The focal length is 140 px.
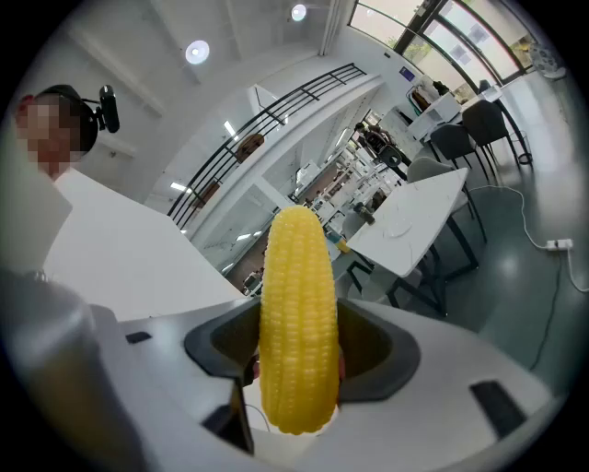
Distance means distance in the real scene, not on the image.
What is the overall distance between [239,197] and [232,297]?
2266 millimetres

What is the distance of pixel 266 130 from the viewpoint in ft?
10.052

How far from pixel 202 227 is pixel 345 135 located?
19.412 feet

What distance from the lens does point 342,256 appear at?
2.844 meters

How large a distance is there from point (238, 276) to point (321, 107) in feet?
22.098

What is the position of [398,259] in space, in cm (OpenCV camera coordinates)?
(43.1, 11.5, 52.8)

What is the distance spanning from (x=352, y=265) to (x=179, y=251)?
4.346ft

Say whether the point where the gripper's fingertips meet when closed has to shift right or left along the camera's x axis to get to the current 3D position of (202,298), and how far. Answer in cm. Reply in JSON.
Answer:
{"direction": "left", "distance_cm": 62.0}

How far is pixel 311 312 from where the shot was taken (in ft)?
0.292

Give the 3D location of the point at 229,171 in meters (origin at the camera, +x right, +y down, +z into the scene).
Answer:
(-1.674, -1.495, 3.000)

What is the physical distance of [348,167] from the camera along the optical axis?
305.8 cm

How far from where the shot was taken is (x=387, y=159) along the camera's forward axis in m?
2.261

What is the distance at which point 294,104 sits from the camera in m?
2.861

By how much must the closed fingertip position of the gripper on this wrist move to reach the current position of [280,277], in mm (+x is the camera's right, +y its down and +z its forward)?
(-6, -21, -10)

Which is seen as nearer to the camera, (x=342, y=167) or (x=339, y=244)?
(x=339, y=244)

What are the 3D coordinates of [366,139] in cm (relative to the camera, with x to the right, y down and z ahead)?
(130.5, -180.0, 224.2)

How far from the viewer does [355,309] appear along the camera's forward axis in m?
0.082

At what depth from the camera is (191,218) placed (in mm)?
2948

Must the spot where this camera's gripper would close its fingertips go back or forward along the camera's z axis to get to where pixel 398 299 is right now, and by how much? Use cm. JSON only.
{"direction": "forward", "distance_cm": 50.8}

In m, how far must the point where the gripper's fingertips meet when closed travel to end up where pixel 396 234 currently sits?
0.746

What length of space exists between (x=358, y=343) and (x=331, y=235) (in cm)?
269.9

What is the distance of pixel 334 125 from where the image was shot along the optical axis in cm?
409.9

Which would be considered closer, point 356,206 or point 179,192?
point 356,206

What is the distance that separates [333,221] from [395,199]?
91.82 inches

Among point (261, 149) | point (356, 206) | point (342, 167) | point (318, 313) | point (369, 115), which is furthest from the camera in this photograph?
point (369, 115)

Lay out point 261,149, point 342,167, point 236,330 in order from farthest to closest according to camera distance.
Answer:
point 342,167 > point 261,149 > point 236,330
